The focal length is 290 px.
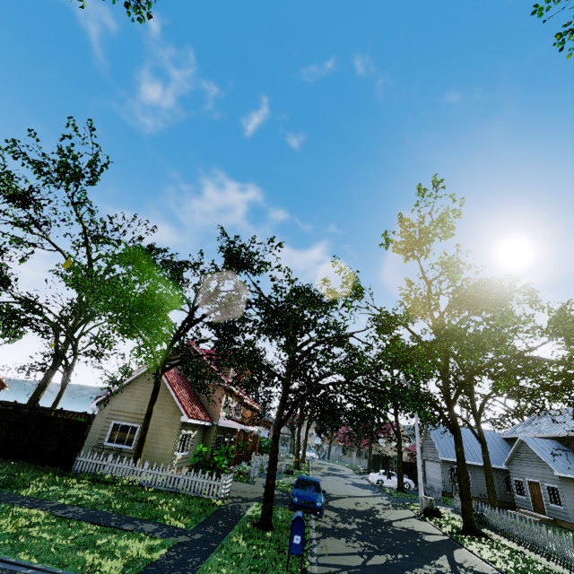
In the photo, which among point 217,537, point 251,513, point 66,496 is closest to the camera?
point 217,537

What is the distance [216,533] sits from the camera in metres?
9.94

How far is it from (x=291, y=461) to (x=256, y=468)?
982 inches

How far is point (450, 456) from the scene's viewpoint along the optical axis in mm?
28844

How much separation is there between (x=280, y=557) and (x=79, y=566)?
17.7 feet

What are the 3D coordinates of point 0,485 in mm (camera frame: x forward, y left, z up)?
(11125, 11108, -7701)

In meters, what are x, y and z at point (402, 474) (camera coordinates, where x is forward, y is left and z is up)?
(27.61, -11.09, -18.08)

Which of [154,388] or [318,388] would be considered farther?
[154,388]

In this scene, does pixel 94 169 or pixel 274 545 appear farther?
pixel 94 169

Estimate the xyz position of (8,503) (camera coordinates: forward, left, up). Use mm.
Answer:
(9594, 9309, -7240)

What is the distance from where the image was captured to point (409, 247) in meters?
13.8

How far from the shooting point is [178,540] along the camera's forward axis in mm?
8750

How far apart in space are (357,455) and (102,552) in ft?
204

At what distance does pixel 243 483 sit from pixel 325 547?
1072 centimetres

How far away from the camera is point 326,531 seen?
1230 centimetres

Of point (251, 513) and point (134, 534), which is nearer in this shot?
point (134, 534)

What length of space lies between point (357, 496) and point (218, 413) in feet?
41.2

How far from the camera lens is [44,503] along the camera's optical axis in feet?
33.1

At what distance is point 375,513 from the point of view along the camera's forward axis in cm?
1716

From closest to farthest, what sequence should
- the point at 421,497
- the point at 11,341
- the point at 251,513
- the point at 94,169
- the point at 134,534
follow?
the point at 134,534
the point at 251,513
the point at 421,497
the point at 94,169
the point at 11,341

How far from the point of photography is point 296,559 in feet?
27.9

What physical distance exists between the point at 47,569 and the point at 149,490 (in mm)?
7940

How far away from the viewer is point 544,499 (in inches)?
875
